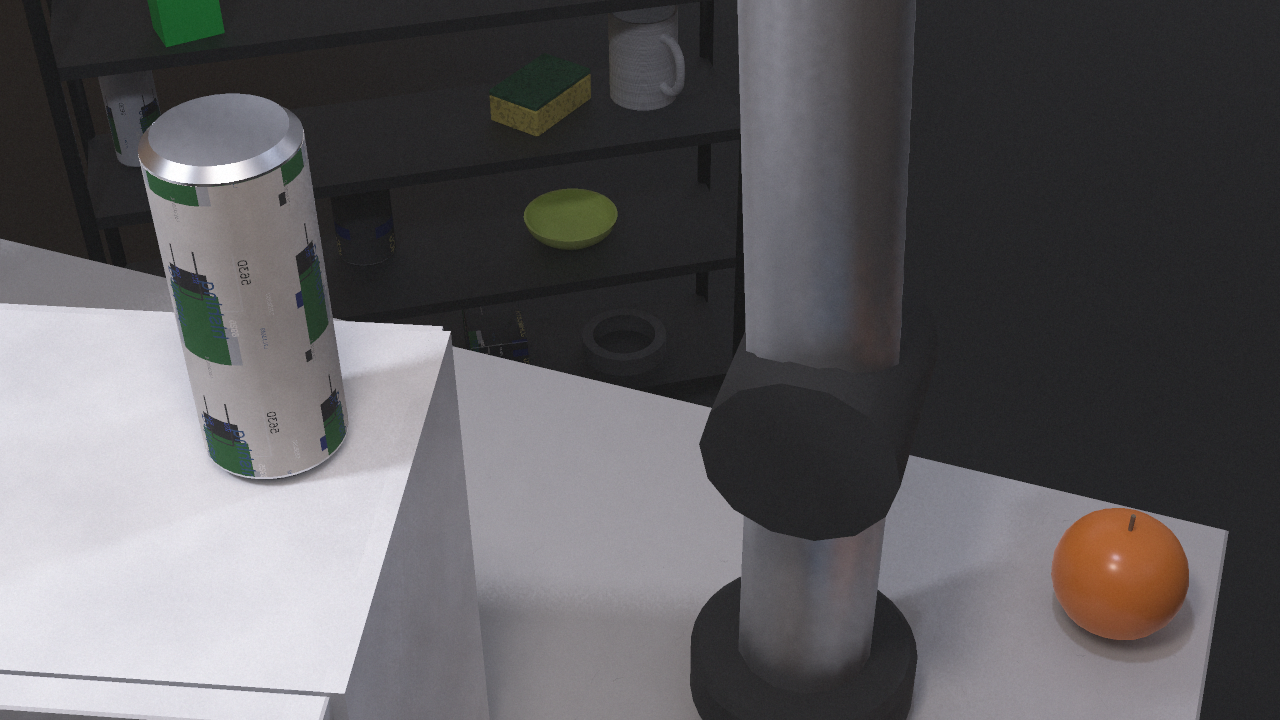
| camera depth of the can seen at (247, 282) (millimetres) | 557 |
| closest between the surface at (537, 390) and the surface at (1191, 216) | surface at (537, 390) |
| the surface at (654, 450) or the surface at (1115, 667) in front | surface at (1115, 667) |
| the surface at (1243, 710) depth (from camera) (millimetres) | 1660 |
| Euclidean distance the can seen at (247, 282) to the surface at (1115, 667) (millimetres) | 546 |
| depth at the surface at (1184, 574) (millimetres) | 886 |
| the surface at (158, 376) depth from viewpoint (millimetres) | 663 |
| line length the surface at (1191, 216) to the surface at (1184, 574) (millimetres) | 1540 |
